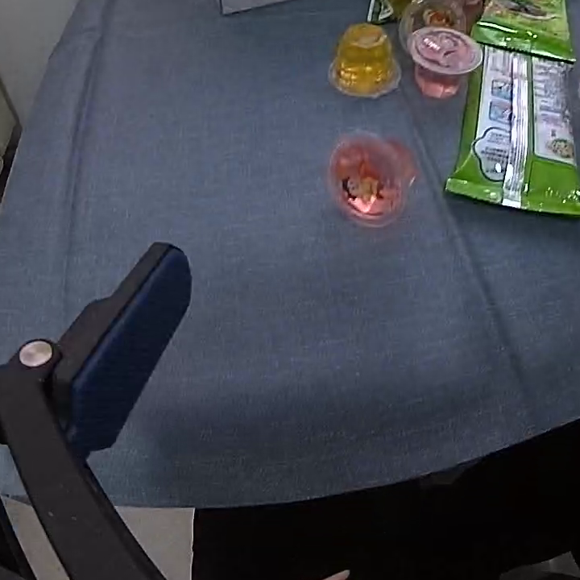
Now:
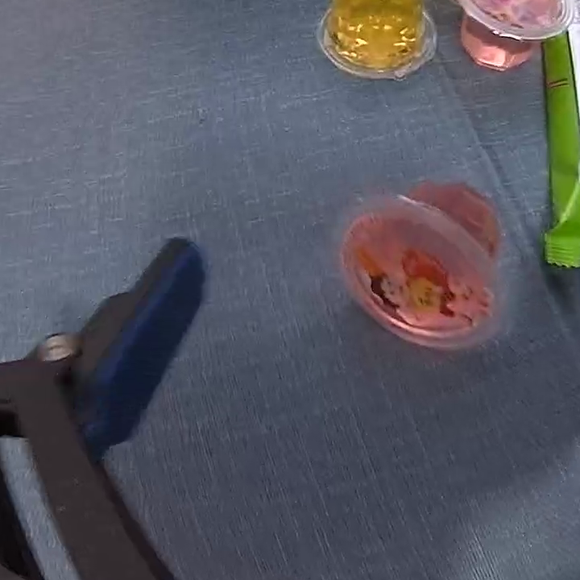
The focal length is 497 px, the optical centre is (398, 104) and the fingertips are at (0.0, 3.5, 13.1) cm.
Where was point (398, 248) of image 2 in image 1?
[356, 159]
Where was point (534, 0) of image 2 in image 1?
[458, 54]
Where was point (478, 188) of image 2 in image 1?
[413, 156]
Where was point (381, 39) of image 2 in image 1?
[365, 75]
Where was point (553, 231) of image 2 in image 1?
[451, 176]
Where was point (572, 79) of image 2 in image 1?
[478, 100]
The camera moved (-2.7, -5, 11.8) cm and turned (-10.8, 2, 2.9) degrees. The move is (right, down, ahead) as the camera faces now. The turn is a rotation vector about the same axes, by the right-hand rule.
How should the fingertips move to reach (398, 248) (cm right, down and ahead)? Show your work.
Same point in image 1: (356, 159)
Lens distortion: small
Corrected for the turn = (356, 159) rotated by (10.8, -2, -2.9) degrees = (339, 68)
Disparity in y = 68 − 248 = -180 px
Pixels from centre = 68 − 104 = -36 px
Depth = (focal length × move down − pixels from centre × move ahead) / disparity = (497 × (-5) − (-36) × 11.8) / (-180) = (-2485 − (-424.8)) / (-180) = -2060.2 / (-180) = 11.4 cm
Right of the camera = (x − centre x) × depth / focal length = (398 − 398) × 11.4 / 497 = 0.0 cm
Down from the camera = (y − centre y) × depth / focal length = (248 − 104) × 11.4 / 497 = 3.3 cm
Offset = (right, down, depth) − fingertips = (0.0, 3.3, 11.4) − (0.0, 3.5, 13.1) = (0.0, -0.2, -1.7) cm
Would the fingertips close on that exact spot? yes
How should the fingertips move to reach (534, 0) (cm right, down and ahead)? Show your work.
Same point in image 1: (458, 54)
Lens distortion: small
Corrected for the turn = (458, 54) rotated by (10.8, -2, -2.9) degrees = (437, -46)
Disparity in x = 437 − 534 = -97 px
Pixels from centre = 437 − 398 = 39 px
Depth = (focal length × move right − pixels from centre × move ahead) / disparity = (497 × (-2.7) − 39 × 11.8) / (-97) = (-1341.9 − 460.2) / (-97) = -1802.1 / (-97) = 18.6 cm
Right of the camera ≈ 5.3 cm
Down from the camera ≈ -4.1 cm
Offset = (right, down, depth) − fingertips = (5.3, -4.1, 18.6) − (0.0, 3.5, 13.1) = (5.3, -7.6, 5.5) cm
Would the fingertips close on that exact spot? no
